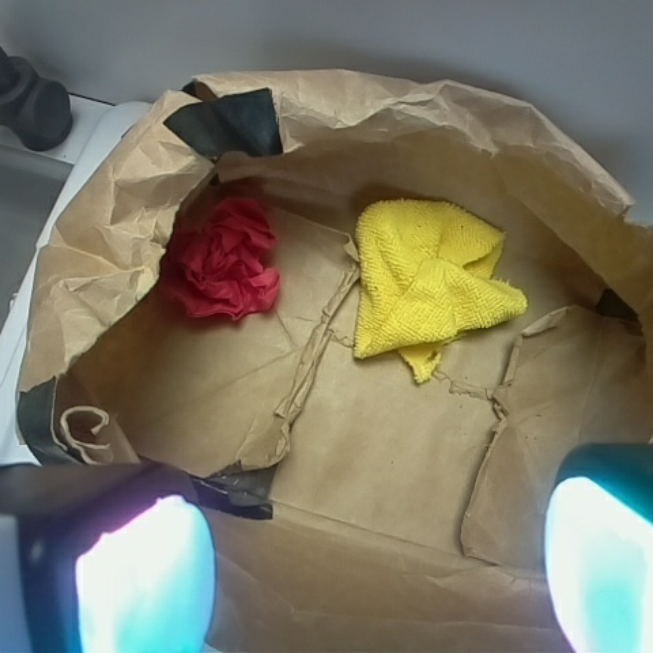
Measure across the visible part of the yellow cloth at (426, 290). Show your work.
Real span ≈ 9.2 cm
Opposite edges: (361, 290), (523, 292)
Span in the image = √((523 - 361)² + (292 - 290)²) = 162 px
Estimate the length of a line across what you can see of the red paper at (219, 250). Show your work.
Real span ≈ 6.1 cm
Opposite edges: (219, 200), (219, 317)
Span in the image = 317 - 200 = 117 px
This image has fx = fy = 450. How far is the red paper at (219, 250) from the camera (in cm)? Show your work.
Distance = focal length × real span / span in the image = 450 × 6.1 / 117 = 23.5 cm
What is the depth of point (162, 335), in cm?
24.5
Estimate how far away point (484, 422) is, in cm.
25.7
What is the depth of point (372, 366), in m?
0.26
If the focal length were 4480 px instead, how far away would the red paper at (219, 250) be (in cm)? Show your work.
Distance = focal length × real span / span in the image = 4480 × 6.1 / 117 = 233.6 cm
